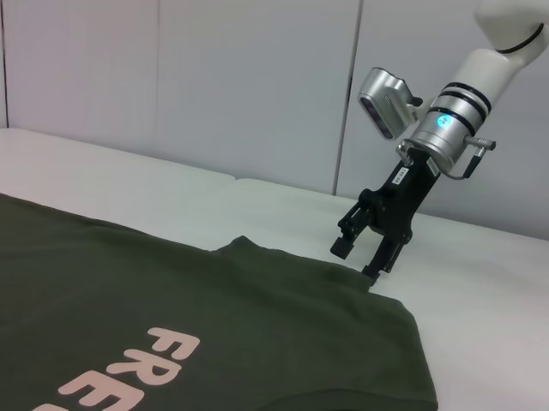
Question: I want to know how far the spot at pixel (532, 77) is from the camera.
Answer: 0.704 metres

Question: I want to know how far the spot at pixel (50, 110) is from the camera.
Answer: 1.030 metres

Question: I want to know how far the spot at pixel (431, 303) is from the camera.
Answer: 0.516 metres

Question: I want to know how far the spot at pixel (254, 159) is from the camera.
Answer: 0.892 metres

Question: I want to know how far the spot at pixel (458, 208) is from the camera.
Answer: 0.787 metres

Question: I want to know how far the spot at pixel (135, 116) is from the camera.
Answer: 0.961 metres

